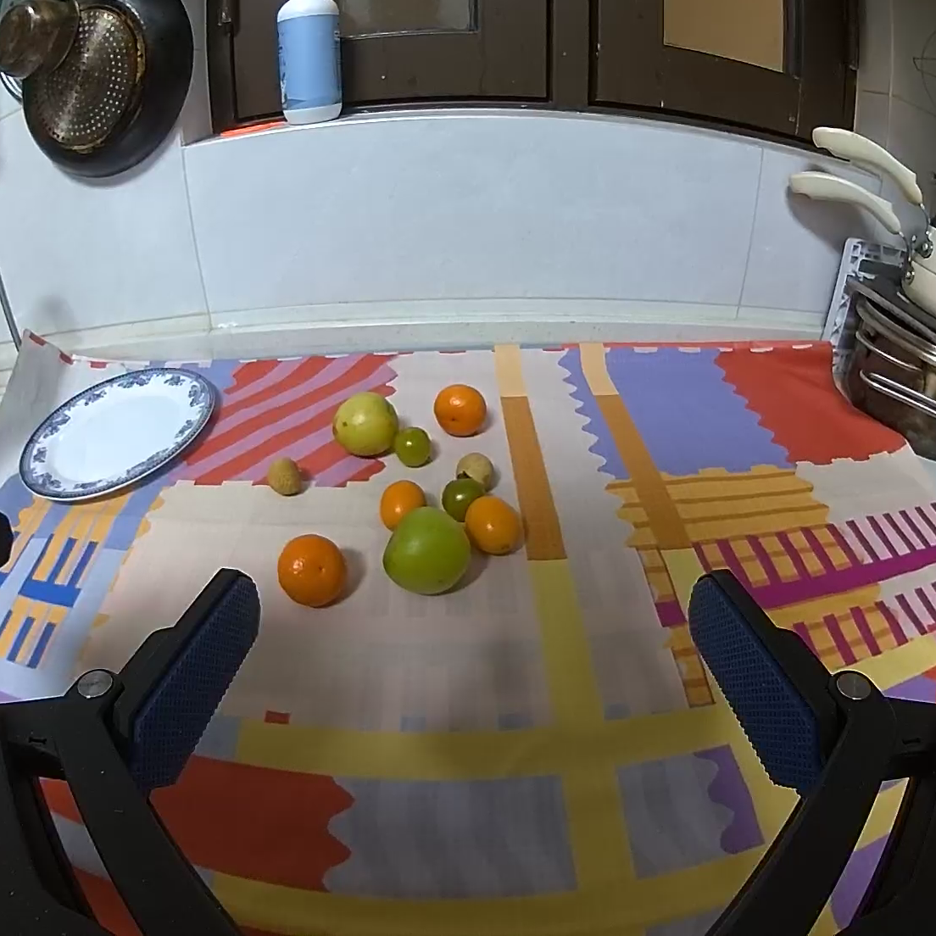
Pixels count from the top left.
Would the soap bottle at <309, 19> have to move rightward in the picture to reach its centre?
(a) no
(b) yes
b
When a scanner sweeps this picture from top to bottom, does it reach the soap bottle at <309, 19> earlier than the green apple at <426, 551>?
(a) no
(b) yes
b
